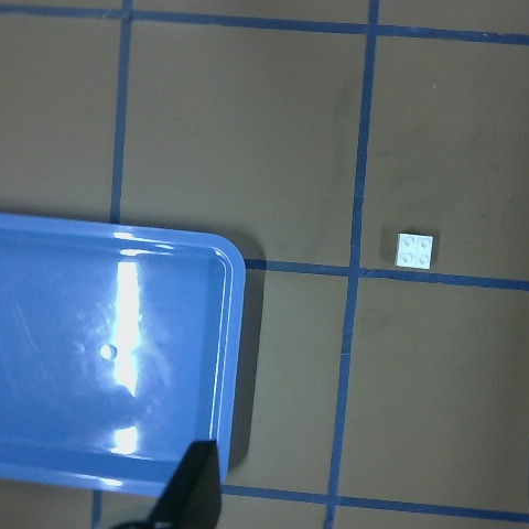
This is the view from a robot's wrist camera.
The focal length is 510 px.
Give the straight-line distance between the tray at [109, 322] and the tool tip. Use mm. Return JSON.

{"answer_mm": 436}

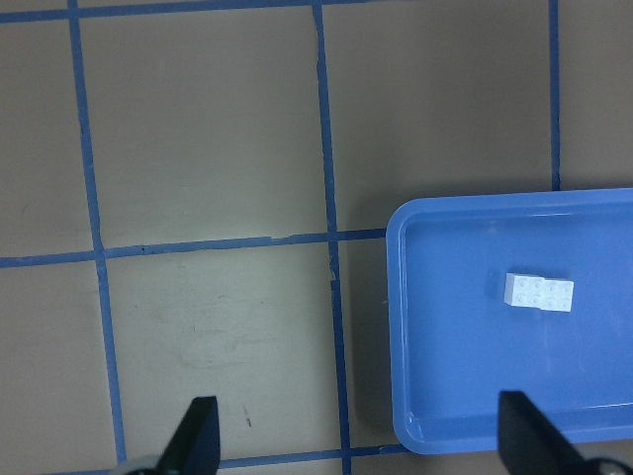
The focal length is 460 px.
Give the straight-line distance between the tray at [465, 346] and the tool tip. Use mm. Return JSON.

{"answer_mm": 370}

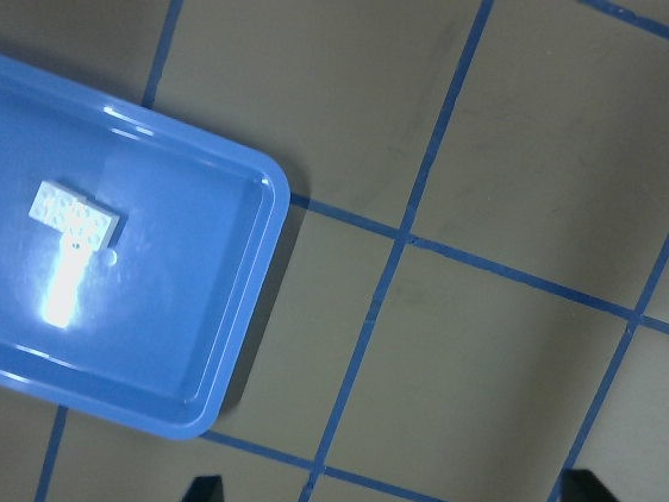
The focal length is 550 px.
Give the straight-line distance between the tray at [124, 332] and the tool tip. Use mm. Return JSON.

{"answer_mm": 405}

